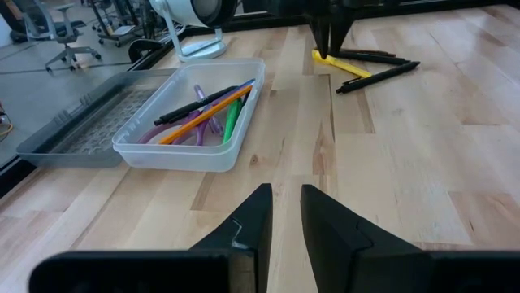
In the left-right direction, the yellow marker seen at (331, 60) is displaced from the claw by 0.101 m right.
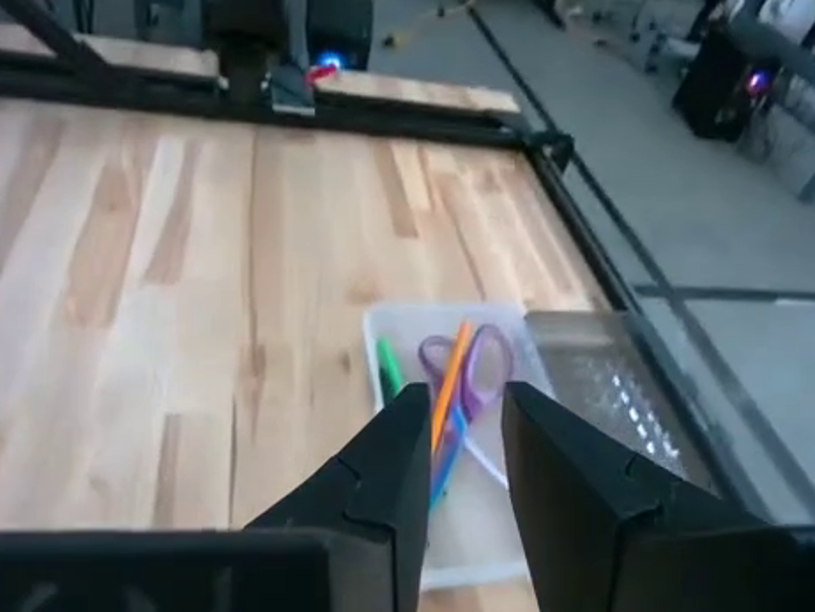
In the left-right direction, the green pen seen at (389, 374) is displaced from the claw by 0.037 m left.
